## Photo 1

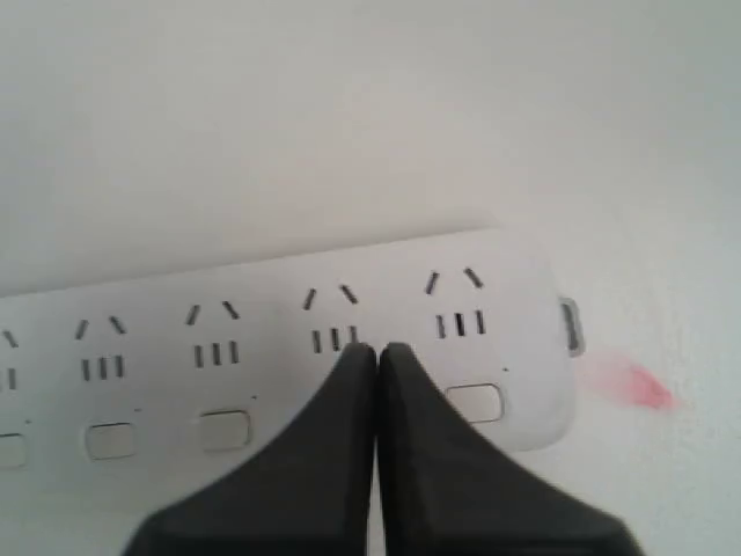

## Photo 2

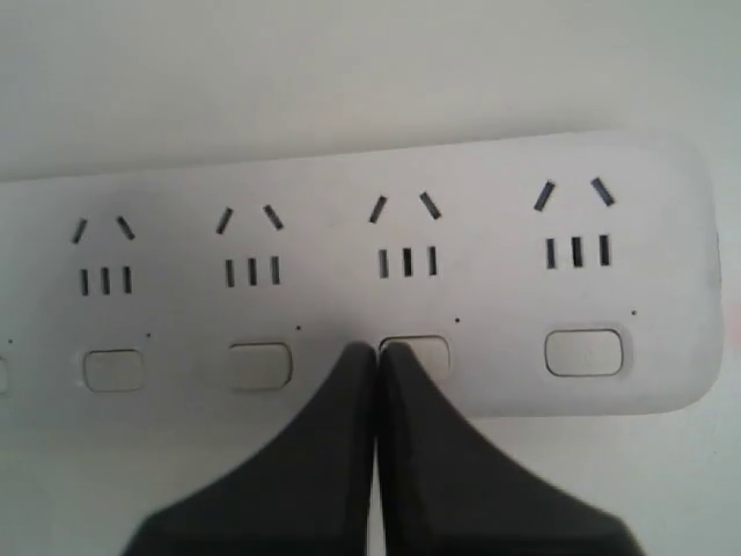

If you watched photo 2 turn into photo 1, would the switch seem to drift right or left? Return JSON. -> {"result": "left"}
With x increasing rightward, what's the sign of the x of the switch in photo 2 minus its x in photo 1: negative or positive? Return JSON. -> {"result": "positive"}
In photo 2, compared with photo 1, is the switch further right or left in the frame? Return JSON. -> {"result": "right"}
